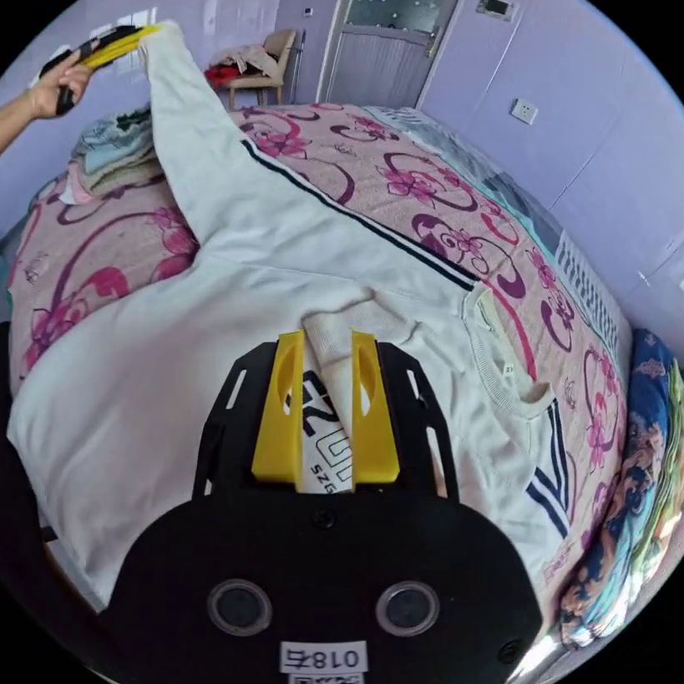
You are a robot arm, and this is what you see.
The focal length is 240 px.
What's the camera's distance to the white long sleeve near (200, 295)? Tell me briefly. Somewhere near 188 millimetres.
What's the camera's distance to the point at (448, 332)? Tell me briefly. Somewhere near 246 millimetres.
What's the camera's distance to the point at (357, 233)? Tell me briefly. Somewhere near 281 millimetres.
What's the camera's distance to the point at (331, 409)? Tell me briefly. Somewhere near 186 millimetres.
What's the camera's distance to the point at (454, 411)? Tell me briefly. Somewhere near 211 millimetres.
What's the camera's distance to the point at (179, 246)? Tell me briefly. Somewhere near 212 millimetres.
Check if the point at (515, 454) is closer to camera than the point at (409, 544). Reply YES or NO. NO.
